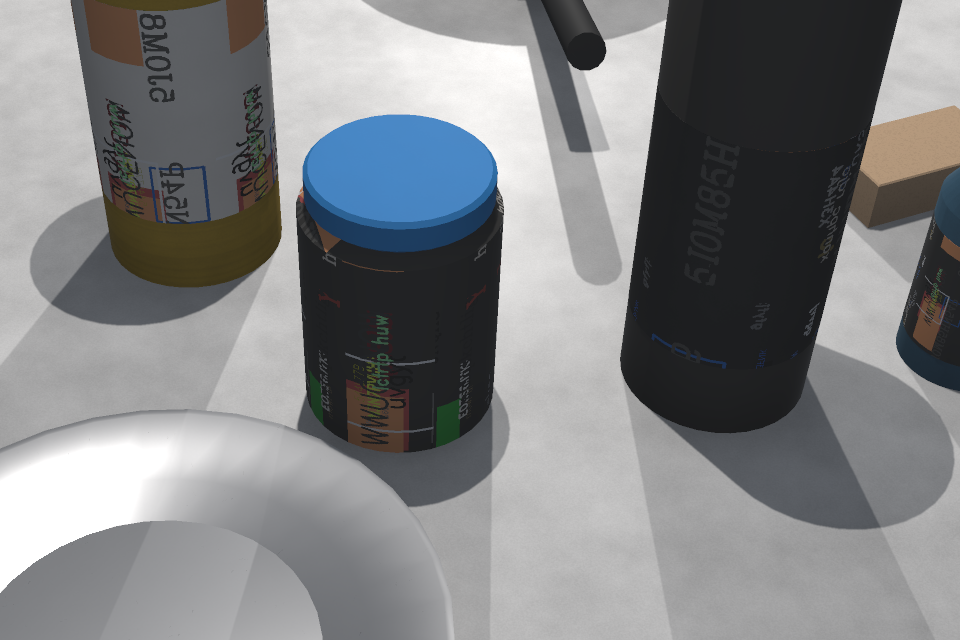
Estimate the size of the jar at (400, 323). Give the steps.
Physical span ≈ 14.6 cm
Edges: (400, 114), (400, 452)
Apparent span = 452 - 114 = 338 px
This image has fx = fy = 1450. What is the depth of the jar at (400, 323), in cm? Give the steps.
Depth = focal length × physical span / apparent span = 1450 × 14.6 / 338 = 62.6 cm
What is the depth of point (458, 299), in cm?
59.0
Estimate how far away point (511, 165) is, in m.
0.815
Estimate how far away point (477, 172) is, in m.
0.587
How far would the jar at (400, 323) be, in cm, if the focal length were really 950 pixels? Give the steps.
Depth = focal length × physical span / apparent span = 950 × 14.6 / 338 = 41.0 cm
